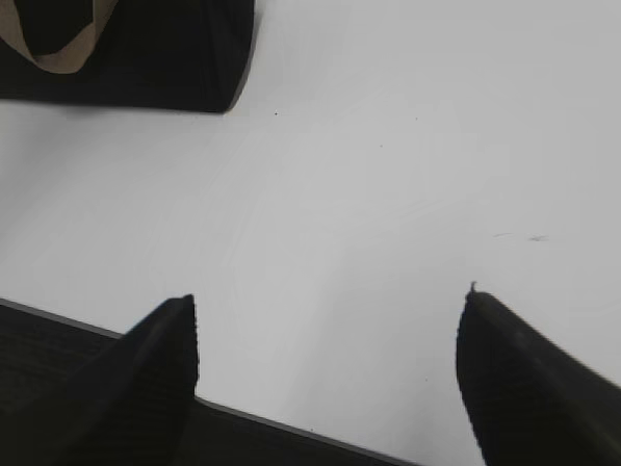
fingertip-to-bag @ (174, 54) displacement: left 11.9 cm, up 3.1 cm and forward 33.8 cm
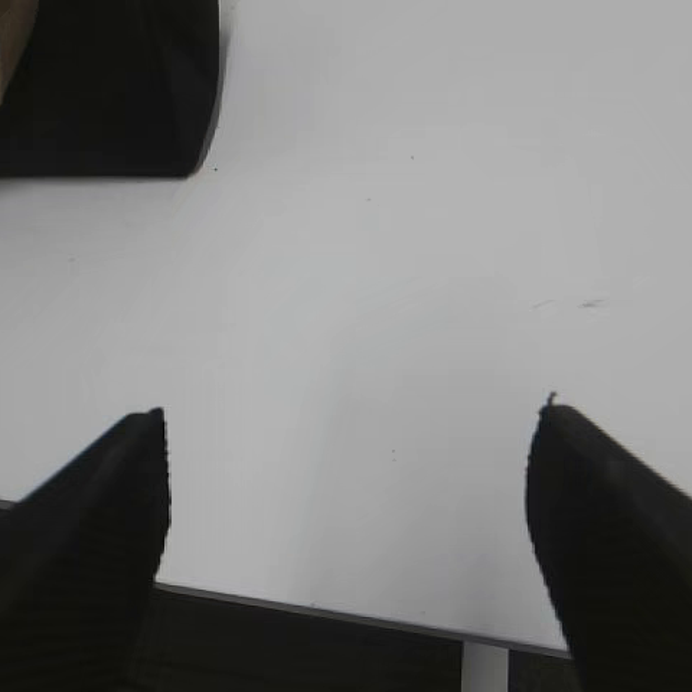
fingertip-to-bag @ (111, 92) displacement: left 13.0 cm, up 2.4 cm and forward 32.3 cm
